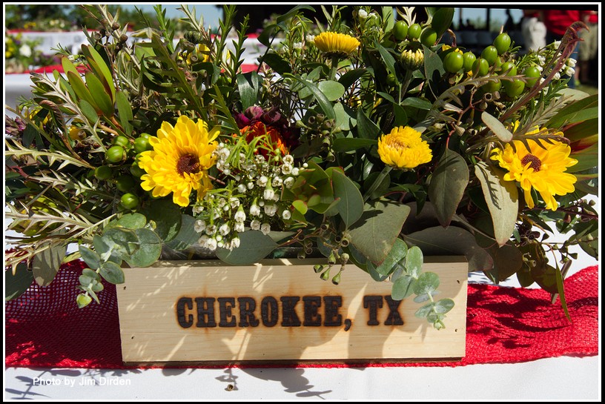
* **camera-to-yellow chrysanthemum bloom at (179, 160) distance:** 624 millimetres
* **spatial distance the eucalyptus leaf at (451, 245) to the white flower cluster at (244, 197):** 206 millimetres
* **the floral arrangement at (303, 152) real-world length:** 511 millimetres
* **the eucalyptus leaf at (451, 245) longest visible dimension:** 83 millimetres
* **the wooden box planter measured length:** 313 millimetres
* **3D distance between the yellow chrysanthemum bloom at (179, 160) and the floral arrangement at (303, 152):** 105 millimetres
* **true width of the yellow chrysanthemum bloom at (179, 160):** 69 millimetres
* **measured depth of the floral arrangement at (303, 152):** 652 millimetres
